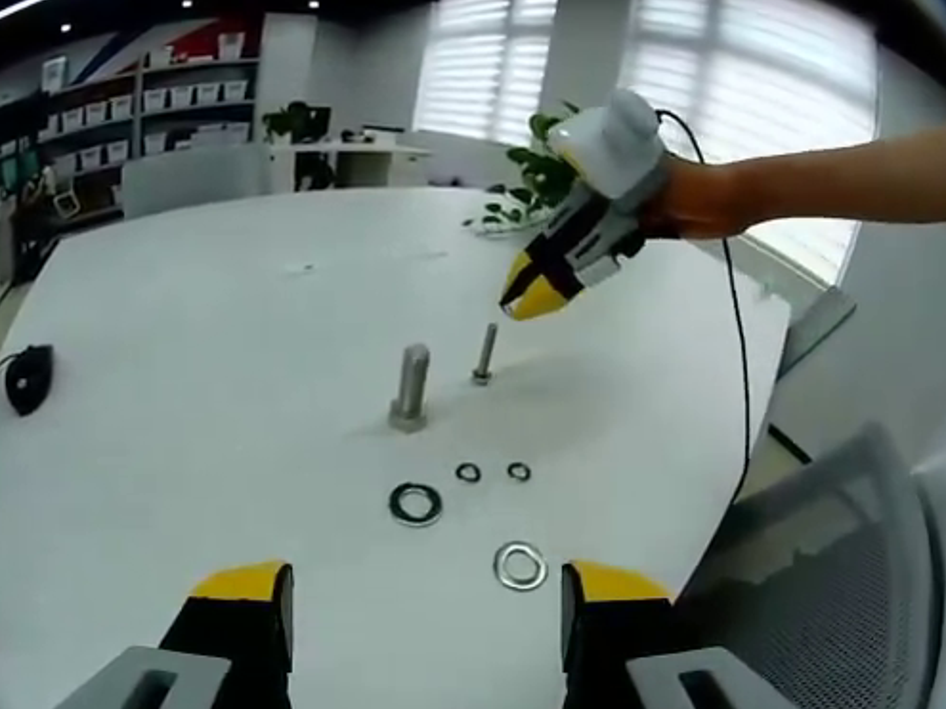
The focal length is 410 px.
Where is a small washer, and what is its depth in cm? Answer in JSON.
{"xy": [406, 488], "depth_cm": 27.6}
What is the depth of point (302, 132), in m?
2.606
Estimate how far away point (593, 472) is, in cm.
30.8
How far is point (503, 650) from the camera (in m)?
0.189
